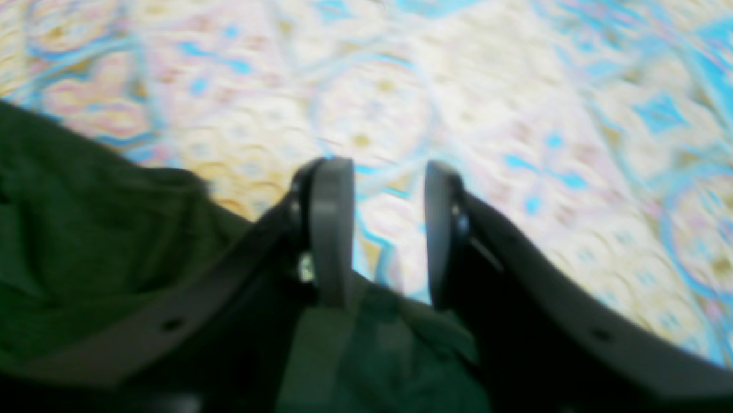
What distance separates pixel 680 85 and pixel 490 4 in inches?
5.76

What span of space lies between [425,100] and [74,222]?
0.24 m

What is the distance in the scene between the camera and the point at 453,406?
0.19 metres

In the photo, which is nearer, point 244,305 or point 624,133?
point 244,305

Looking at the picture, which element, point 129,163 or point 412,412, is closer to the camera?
point 412,412

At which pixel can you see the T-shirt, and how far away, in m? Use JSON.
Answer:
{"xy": [69, 259], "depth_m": 0.221}

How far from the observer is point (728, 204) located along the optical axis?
0.22m

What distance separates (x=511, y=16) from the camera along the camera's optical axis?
251 mm

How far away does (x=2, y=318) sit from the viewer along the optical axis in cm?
21.2

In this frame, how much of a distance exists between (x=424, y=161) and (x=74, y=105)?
0.25m

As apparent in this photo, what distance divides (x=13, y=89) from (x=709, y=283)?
0.49m

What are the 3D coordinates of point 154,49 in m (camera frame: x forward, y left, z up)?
(0.260, 0.154, 0.114)

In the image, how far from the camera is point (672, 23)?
0.796 ft

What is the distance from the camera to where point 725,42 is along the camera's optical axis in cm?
23.8

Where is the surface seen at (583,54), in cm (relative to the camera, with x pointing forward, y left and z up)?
(24.2, -15.6, 11.0)

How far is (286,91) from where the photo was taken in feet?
0.82

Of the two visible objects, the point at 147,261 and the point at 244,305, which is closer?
the point at 244,305

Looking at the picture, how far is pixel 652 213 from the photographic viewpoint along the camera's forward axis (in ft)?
0.72
